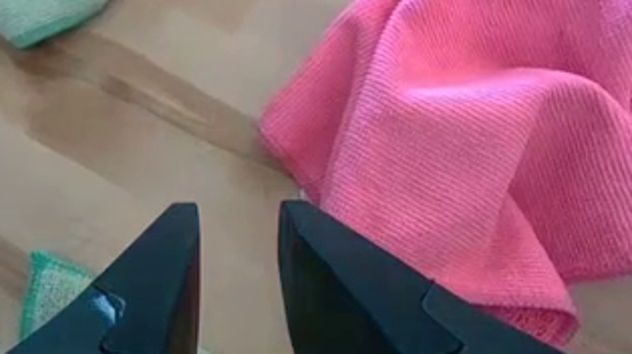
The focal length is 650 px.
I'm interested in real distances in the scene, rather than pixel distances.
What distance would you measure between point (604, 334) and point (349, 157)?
12.4 cm

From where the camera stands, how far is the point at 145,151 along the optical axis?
0.929ft

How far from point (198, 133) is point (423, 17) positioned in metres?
0.106

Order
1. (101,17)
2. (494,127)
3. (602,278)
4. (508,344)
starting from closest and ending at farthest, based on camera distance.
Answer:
(508,344), (494,127), (602,278), (101,17)

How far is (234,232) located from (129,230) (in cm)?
4.5

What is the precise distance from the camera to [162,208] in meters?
0.278

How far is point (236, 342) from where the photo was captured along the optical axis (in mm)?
268

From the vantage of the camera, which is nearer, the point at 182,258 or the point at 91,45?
the point at 182,258

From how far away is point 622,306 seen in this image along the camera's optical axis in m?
0.289

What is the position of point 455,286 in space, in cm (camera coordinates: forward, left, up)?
(25.9, -4.9, -4.0)

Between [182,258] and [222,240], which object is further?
[222,240]

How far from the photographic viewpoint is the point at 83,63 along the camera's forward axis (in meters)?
0.291

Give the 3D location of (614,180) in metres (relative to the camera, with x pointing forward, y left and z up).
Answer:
(0.264, -0.106, 0.000)

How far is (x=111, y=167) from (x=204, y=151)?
0.136 feet

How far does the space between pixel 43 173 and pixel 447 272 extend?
0.171 metres

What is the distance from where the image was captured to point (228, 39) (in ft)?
0.986

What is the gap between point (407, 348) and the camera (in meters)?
0.067

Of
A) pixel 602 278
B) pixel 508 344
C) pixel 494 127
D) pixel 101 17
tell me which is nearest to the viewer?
pixel 508 344

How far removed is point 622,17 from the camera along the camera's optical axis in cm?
26.7

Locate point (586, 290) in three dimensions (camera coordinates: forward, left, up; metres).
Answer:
(0.289, -0.105, -0.044)

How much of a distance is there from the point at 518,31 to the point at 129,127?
0.552 feet

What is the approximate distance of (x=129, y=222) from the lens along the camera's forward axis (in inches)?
10.82
